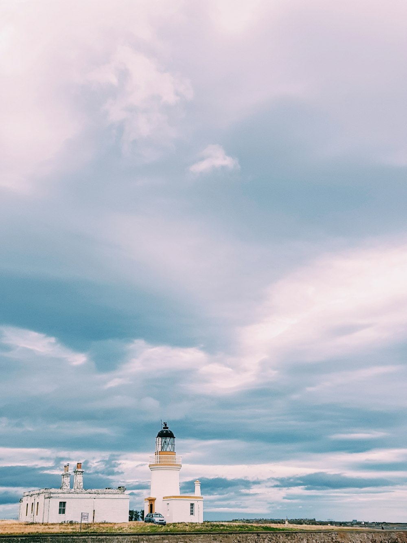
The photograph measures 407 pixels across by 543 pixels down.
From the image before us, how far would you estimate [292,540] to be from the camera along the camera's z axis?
4056 centimetres

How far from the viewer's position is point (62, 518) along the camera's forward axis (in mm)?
44094

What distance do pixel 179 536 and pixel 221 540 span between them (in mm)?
3326

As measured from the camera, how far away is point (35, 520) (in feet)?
150

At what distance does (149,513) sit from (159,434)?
23.7 feet

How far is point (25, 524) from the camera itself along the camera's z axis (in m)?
45.3

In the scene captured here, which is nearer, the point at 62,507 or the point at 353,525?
the point at 62,507

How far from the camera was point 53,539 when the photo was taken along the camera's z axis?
1231 inches

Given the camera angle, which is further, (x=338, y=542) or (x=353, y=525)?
(x=353, y=525)

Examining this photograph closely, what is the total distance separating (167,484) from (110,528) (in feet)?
37.1

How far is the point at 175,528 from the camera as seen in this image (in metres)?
41.7

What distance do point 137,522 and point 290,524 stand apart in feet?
59.6

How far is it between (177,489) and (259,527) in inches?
336

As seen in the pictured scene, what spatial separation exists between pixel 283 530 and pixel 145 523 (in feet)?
36.4

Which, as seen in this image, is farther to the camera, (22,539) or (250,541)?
(250,541)

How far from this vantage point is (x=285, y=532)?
1604 inches

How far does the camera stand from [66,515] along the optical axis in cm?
4431

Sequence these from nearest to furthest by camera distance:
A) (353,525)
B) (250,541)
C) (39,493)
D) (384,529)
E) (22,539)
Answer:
(22,539), (250,541), (39,493), (384,529), (353,525)

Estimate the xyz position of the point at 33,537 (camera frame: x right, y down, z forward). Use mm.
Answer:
(-9479, 14884, 30922)

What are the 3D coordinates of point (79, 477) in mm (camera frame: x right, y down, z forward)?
(-10659, 17736, 47719)

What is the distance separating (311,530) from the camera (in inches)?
1777

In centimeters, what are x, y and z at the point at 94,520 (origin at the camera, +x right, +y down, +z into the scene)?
(-887, 2023, 4491)

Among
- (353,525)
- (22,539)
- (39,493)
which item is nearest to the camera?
(22,539)
